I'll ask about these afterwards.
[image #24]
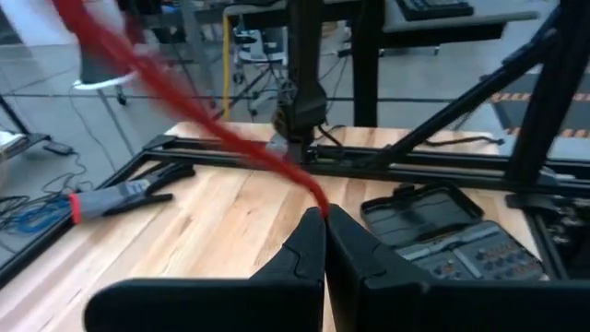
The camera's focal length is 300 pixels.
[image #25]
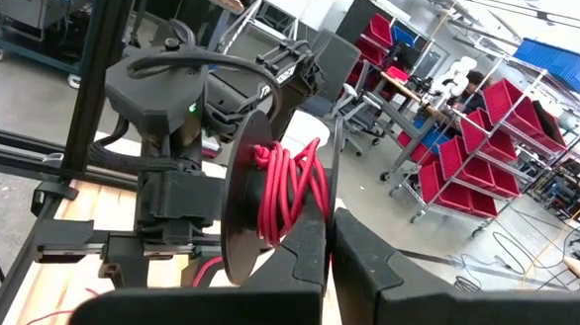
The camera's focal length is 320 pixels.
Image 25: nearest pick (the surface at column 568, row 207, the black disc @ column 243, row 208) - The black disc @ column 243, row 208.
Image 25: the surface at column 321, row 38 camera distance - 3.186 m.
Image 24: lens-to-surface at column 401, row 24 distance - 0.771 m.
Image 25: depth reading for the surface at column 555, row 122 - 3.044 m.
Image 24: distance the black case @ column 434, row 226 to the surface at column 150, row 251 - 0.432 m.
